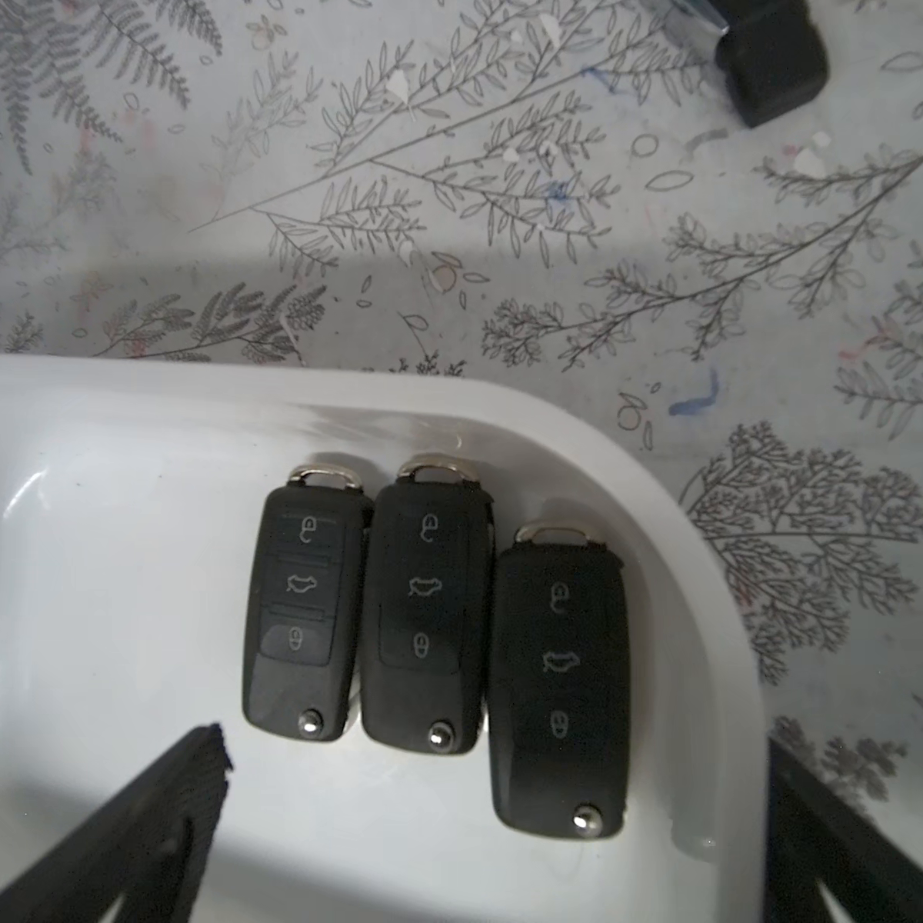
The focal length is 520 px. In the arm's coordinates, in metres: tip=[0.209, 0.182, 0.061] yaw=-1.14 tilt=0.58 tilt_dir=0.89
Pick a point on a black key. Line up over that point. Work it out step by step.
Black key: at (428, 588)
Where the gripper would land: (503, 709)
Error right in the picture ~ -0.020 m
Error up in the picture ~ 0.024 m
Picture right, in the arm's axes = (cos(yaw), sin(yaw)) = (cos(-1.14), sin(-1.14)) = (0.418, -0.909)
Picture up, in the arm's axes = (-sin(yaw), cos(yaw)) = (0.909, 0.418)
Move = error right * picture right + error up * picture up = -0.020 * (0.418, -0.909) + 0.024 * (0.909, 0.418) = (0.013, 0.028) m
Goal = tip + move = (0.209, 0.182) + (0.013, 0.028) = (0.222, 0.210) m
Length of the move = sqrt(0.013**2 + 0.028**2) = 0.031 m
Lined up already (within 0.02 m)? 0.031 >= 0.02, so no
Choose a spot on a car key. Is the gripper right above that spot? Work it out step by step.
Car key: at (314, 521)
Where the gripper would land: (503, 709)
Error right in the picture ~ -0.053 m
Error up in the picture ~ 0.038 m
Picture right, in the arm's axes = (cos(yaw), sin(yaw)) = (cos(-1.14), sin(-1.14)) = (0.418, -0.909)
Picture up, in the arm's axes = (-sin(yaw), cos(yaw)) = (0.909, 0.418)
Move = error right * picture right + error up * picture up = -0.053 * (0.418, -0.909) + 0.038 * (0.909, 0.418) = (0.012, 0.064) m
Goal = tip + move = (0.209, 0.182) + (0.012, 0.064) = (0.221, 0.246) m
Length of the move = sqrt(0.012**2 + 0.064**2) = 0.065 m
Lined up (within 0.02 m)? 0.065 >= 0.02, so no
